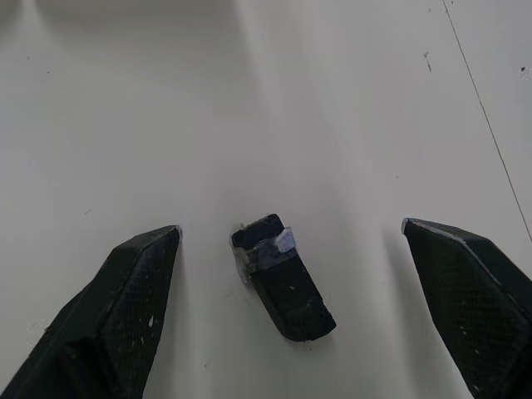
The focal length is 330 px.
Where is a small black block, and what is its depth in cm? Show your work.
Position in the image: (282, 283)
Endpoints: (251, 223), (307, 340)
Span in pixels = √((307 - 251)² + (340 - 223)²) = 130 px
Real span ≈ 3.9 cm
Distance = focal length · real span / span in pixels = 330 · 3.9 / 130 = 9.9 cm
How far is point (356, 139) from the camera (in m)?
0.133
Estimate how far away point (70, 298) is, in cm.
9.5
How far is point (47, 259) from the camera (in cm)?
9.6
